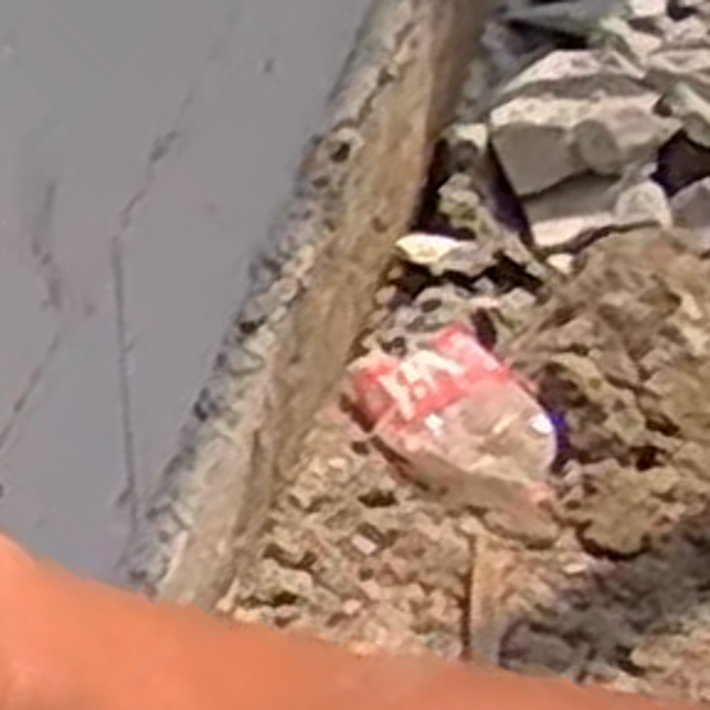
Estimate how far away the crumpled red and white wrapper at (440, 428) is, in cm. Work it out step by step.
Edge pixels: (381, 349), (536, 505)
Real size ≈ 16.1 cm
Apparent size = √((536 − 381)² + (505 − 349)²) = 220 px
Focal length ≈ 1890 px
Depth = focal length × real size / apparent size = 1890 × 16.1 / 220 = 138.3 cm
